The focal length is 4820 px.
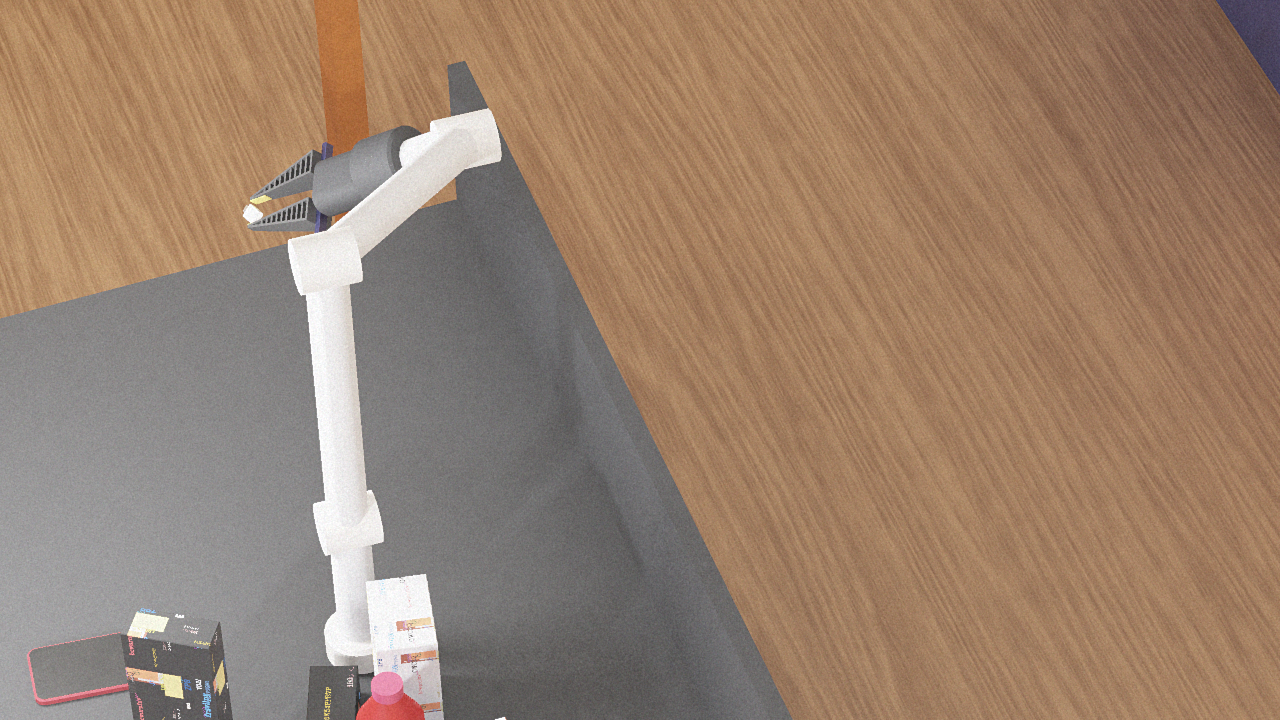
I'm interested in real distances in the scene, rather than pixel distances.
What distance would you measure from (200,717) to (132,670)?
82 mm

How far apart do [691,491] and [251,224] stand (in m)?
1.066

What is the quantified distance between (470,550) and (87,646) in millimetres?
398

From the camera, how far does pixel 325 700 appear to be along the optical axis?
4.680 metres

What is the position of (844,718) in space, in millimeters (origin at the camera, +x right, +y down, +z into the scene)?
(233, 408, 5486)

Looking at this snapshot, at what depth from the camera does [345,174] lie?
472.1 cm

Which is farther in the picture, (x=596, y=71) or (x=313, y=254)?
(x=596, y=71)

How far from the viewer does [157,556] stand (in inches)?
191.86

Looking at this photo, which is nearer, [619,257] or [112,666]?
[112,666]

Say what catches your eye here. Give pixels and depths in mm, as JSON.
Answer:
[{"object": "box", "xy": [406, 638], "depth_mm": 4589}]

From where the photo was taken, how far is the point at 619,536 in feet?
16.002

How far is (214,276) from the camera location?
515.4 cm

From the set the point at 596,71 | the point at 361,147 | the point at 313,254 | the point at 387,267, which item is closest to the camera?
the point at 313,254

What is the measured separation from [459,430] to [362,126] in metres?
0.943

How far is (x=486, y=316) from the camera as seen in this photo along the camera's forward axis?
5102 mm

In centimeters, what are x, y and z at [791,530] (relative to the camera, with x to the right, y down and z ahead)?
(17.9, 20.1, 569.0)

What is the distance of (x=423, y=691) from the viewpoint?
4629 mm

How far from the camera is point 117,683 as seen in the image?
4.745 m
